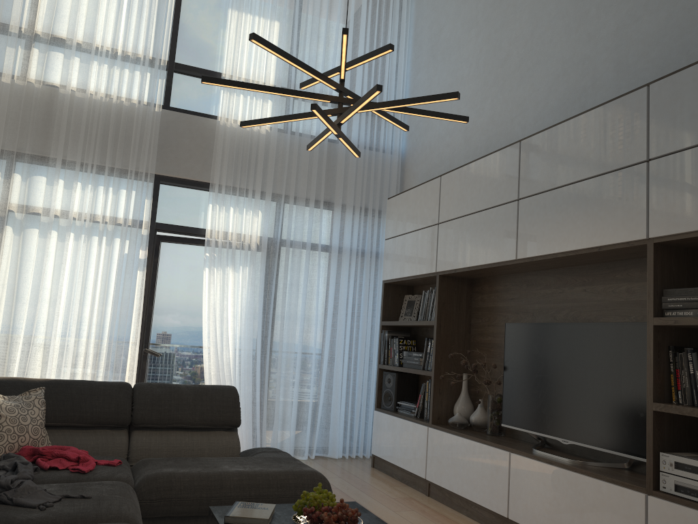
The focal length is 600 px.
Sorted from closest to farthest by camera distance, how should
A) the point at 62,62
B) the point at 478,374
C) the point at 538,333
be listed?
the point at 538,333 → the point at 478,374 → the point at 62,62

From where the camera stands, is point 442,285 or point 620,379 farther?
point 442,285

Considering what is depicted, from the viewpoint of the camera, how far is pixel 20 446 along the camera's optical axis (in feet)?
10.0

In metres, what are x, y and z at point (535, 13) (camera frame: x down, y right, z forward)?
(-1.85, 1.39, 4.51)

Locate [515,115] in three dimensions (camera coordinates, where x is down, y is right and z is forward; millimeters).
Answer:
(-1112, 1268, 4598)

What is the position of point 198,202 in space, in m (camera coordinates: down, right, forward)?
(-0.57, -1.42, 5.73)

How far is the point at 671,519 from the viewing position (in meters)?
2.63

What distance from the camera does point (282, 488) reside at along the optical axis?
307cm

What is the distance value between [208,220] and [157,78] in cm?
132

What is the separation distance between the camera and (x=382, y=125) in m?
6.22

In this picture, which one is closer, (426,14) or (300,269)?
(300,269)

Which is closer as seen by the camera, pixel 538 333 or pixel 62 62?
pixel 538 333

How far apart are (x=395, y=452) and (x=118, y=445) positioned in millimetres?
2408

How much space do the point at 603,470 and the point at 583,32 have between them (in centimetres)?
275

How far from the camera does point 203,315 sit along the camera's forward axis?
17.4 feet

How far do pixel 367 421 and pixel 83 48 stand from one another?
424 cm

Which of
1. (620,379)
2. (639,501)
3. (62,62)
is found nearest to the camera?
(639,501)

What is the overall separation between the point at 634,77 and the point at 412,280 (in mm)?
2412

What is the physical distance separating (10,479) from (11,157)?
3352 millimetres

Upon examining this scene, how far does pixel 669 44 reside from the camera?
3351 millimetres

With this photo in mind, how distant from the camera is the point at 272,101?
5809mm

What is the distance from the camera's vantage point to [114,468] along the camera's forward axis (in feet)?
9.71

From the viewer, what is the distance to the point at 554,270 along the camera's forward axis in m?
3.98
